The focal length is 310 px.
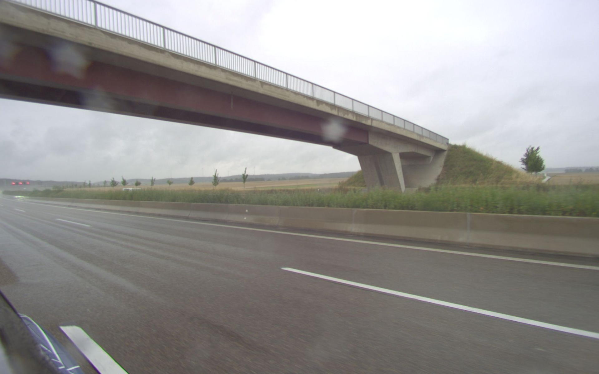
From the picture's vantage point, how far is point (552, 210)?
24.3 feet

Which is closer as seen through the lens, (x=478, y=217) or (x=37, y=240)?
(x=478, y=217)

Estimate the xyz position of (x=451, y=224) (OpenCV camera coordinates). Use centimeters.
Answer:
(429, 104, 850)

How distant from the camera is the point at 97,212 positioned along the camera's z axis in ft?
80.8

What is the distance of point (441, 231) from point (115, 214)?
68.7 ft

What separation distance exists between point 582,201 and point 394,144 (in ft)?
83.0

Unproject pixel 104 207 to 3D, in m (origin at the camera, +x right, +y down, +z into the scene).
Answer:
(-16.87, 1.87, 27.51)

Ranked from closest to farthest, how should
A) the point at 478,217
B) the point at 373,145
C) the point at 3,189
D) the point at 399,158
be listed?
the point at 3,189 < the point at 478,217 < the point at 373,145 < the point at 399,158

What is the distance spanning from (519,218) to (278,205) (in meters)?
8.76

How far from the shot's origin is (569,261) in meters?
6.77

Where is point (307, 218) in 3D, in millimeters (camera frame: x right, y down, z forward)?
(492, 1210, 11839)

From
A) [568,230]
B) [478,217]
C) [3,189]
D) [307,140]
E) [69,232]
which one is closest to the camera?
[3,189]

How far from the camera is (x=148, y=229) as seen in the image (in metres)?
12.4

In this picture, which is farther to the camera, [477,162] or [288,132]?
[477,162]

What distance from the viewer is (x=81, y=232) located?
458 inches

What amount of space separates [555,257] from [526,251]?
0.55 metres

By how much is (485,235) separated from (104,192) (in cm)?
3370

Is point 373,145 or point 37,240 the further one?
point 373,145

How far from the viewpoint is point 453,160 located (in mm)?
38291

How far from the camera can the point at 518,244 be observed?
24.0 feet

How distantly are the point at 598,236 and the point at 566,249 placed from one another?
0.61 m

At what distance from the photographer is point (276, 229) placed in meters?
12.7

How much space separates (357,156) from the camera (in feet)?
112
